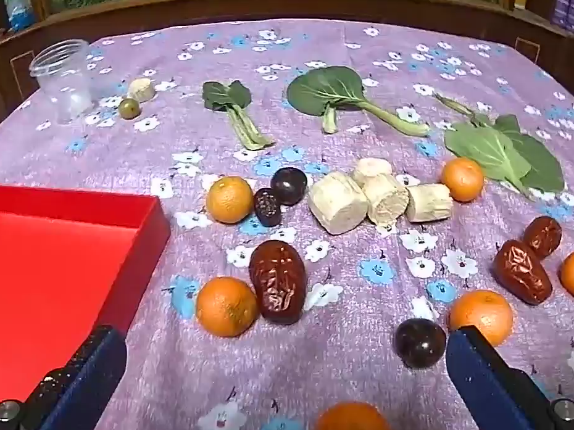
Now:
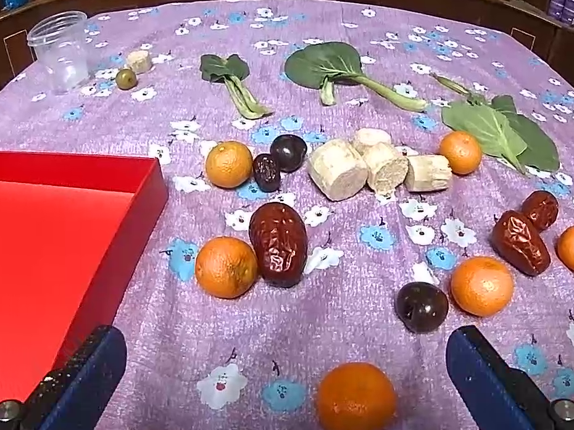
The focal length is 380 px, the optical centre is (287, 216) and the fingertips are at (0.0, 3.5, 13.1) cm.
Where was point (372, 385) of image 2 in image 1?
[368, 424]
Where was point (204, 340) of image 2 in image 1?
[205, 378]
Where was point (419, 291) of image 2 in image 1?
[417, 328]
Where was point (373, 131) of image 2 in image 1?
[374, 161]
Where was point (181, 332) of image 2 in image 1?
[183, 370]
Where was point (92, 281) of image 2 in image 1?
[97, 319]
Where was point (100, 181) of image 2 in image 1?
[104, 216]
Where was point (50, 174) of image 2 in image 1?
[54, 208]
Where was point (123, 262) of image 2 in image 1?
[126, 300]
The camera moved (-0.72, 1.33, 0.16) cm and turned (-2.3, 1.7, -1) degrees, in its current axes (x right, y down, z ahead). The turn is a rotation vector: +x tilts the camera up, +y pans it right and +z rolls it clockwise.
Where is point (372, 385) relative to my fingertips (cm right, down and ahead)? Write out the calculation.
Match in image 1: (368, 424)
Lens distortion: too large to triangulate
Depth ≈ 14.4 cm
Right of the camera ≈ 3.5 cm
Down from the camera ≈ 7.0 cm
From the fingertips = (right, down, depth) - fingertips = (3.5, 7.0, 14.4) - (0.0, 3.5, 13.1) = (3.5, 3.5, 1.3) cm
Is that point where the fingertips would close? no
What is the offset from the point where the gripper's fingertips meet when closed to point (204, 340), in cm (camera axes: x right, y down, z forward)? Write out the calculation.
Match in image 1: (205, 378)
Lens distortion: too large to triangulate
Depth ≈ 18.0 cm
Right of the camera ≈ -4.2 cm
Down from the camera ≈ 6.2 cm
From the fingertips = (right, down, depth) - fingertips = (-4.2, 6.2, 18.0) - (0.0, 3.5, 13.1) = (-4.2, 2.7, 4.9) cm
Is that point where the fingertips would close? no
